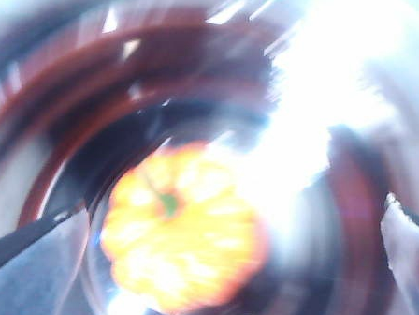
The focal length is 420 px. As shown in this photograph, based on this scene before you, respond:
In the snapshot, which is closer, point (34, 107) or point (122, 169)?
point (34, 107)

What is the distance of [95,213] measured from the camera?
257mm

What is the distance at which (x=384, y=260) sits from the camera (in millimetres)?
237

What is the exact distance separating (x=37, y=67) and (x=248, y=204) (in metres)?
0.128

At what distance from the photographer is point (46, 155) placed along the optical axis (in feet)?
0.817

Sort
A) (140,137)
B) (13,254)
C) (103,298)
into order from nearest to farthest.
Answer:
(13,254), (103,298), (140,137)

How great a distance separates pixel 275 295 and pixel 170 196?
10.5 cm

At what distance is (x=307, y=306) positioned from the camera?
0.249 m

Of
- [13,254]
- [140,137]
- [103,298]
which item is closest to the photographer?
[13,254]

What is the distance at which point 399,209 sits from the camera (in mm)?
122

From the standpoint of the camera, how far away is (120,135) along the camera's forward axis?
0.873 feet

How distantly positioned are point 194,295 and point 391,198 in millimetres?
144

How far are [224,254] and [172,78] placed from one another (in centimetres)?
12.5

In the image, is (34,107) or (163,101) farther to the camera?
(163,101)

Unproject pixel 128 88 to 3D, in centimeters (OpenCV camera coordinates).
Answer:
(-5.0, -4.3, 26.2)

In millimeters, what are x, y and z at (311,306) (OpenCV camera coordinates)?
(59, 86, 249)

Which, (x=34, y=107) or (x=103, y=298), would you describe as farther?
(x=103, y=298)

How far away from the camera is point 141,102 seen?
26.7 cm

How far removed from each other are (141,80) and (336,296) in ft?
0.567

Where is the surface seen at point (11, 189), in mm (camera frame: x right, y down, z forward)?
(-102, 16, 228)

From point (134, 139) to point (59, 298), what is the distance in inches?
6.34

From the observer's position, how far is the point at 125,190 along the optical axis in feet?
0.652

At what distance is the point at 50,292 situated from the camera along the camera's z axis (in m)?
0.110
